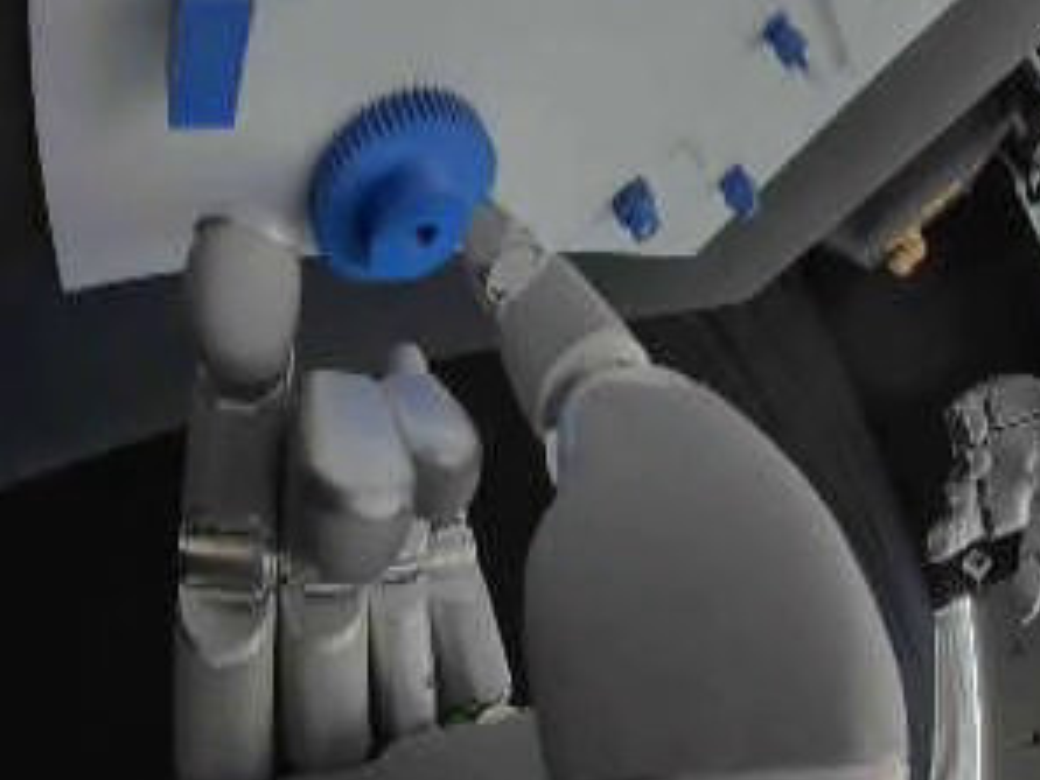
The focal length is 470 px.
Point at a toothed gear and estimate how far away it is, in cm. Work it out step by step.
Pixel: (397, 190)
Edge pixels: (330, 258), (474, 115)
Span in the image = √((474 - 330)² + (258 - 115)²) = 203 px
Real span ≈ 5.4 cm
Depth = focal length · real span / span in the image = 470 · 5.4 / 203 = 12.5 cm
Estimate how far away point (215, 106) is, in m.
0.063
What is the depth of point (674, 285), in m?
0.421
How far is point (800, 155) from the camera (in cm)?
29.6
